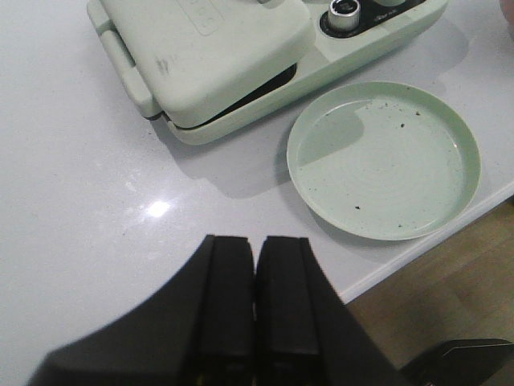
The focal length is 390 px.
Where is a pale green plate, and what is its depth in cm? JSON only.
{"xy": [384, 158], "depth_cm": 40.6}
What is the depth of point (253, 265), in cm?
10.0
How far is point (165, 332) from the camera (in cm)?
7.0
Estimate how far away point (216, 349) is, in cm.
7.2
